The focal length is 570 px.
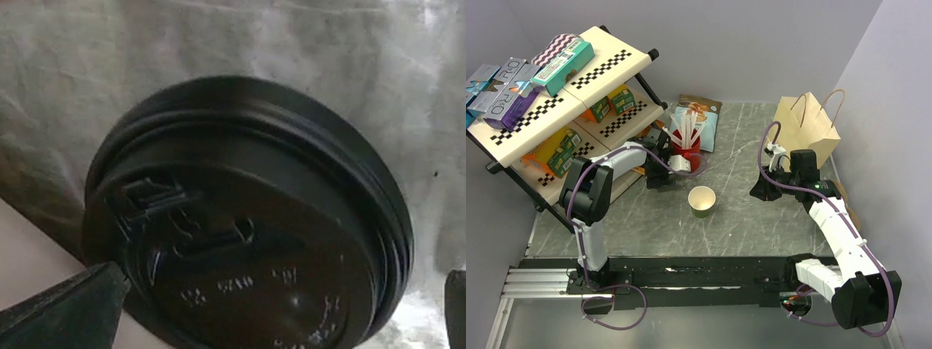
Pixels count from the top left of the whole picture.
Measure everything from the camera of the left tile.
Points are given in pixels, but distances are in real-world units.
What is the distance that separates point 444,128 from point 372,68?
2.2 centimetres

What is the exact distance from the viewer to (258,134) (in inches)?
5.20

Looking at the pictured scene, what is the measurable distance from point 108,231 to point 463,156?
8.9 cm

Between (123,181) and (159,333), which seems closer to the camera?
(123,181)

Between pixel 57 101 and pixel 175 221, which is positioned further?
pixel 57 101

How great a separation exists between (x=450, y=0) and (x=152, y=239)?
0.287 ft

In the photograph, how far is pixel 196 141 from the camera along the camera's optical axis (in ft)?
0.433

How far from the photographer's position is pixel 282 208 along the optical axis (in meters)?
0.126

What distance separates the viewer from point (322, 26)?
0.125 m

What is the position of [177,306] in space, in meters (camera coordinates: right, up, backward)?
(-0.015, -0.035, -0.150)

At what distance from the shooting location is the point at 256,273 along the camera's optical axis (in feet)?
0.450

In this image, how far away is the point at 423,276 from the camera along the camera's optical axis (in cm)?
15.2

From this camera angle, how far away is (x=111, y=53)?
14.6 centimetres

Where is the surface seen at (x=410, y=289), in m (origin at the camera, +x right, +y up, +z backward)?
(0.051, -0.033, -0.156)

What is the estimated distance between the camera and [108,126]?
0.159 m

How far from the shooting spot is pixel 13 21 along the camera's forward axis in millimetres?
151

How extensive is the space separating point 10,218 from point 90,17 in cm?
5.9

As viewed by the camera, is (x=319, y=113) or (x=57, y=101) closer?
(x=319, y=113)

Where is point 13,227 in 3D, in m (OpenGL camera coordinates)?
(-0.059, -0.015, -0.161)

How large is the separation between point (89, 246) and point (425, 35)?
3.79 inches

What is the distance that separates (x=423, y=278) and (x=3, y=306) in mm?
113
